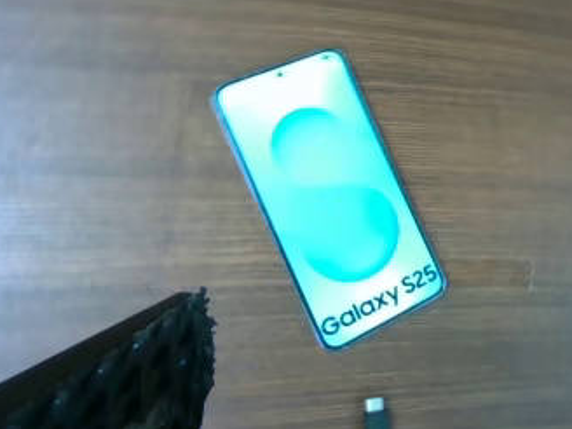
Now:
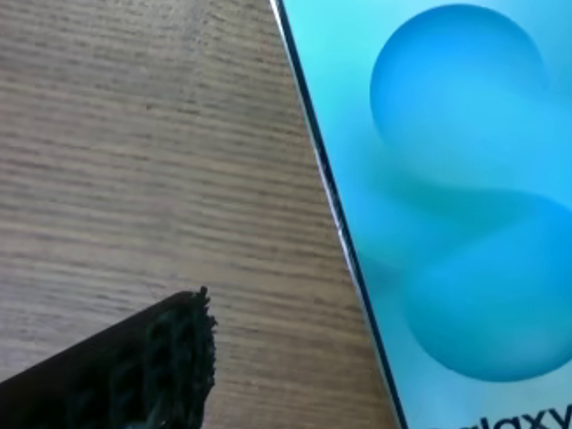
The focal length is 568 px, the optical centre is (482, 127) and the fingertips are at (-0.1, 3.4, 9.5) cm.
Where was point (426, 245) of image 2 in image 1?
[308, 217]
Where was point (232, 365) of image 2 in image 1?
[215, 312]
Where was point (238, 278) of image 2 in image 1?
[212, 260]
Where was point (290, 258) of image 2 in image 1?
[239, 244]
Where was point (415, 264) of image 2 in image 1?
[305, 228]
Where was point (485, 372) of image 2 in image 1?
[348, 277]
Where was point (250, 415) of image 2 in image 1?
[226, 343]
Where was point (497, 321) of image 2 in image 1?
[349, 249]
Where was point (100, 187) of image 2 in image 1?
[133, 226]
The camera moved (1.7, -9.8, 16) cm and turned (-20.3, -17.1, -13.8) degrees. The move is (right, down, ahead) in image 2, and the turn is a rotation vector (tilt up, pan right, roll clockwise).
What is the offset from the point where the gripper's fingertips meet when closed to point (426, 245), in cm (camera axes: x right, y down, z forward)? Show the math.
Match in image 1: (308, 217)
Lens distortion: small
Corrected for the turn = (308, 217) rotated by (20.3, 17.1, 13.8) degrees = (490, -8)
Parallax in y = -8 − 245 = -253 px
Pixels from centre = -8 − 127 = -135 px
Depth = (focal length × move down − pixels from centre × move ahead) / parallax = (568 × (-9.8) − (-135) × 16) / (-253) = (-5566.4 − (-2160)) / (-253) = -3406.4 / (-253) = 13.5 cm
Right of the camera = (x − centre x) × depth / focal length = (426 − 482) × 13.5 / 568 = -1.3 cm
Down from the camera = (y − centre y) × depth / focal length = (245 − 127) × 13.5 / 568 = 2.8 cm
Offset = (right, down, depth) − fingertips = (-1.3, 2.8, 13.5) − (-0.1, 3.4, 9.5) = (-1.2, -0.6, 4.0) cm
Between the fingers? no
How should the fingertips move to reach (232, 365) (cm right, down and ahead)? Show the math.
Match in image 1: (215, 312)
Lens distortion: small
Corrected for the turn = (215, 312) rotated by (20.3, 17.1, 13.8) degrees = (398, 57)
Parallax in y = 57 − 365 = -308 px
Pixels from centre = 57 − 127 = -70 px
Depth = (focal length × move down − pixels from centre × move ahead) / parallax = (568 × (-9.8) − (-70) × 16) / (-308) = (-5566.4 − (-1120)) / (-308) = -4446.4 / (-308) = 14.4 cm
Right of the camera = (x − centre x) × depth / focal length = (232 − 482) × 14.4 / 568 = -6.3 cm
Down from the camera = (y − centre y) × depth / focal length = (365 − 127) × 14.4 / 568 = 6.0 cm
Offset = (right, down, depth) − fingertips = (-6.3, 6.0, 14.4) − (-0.1, 3.4, 9.5) = (-6.2, 2.6, 4.9) cm
Between the fingers? no
